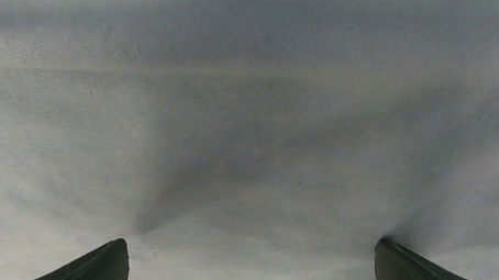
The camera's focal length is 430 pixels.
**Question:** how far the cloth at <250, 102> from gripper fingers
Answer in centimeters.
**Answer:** 5.3cm.

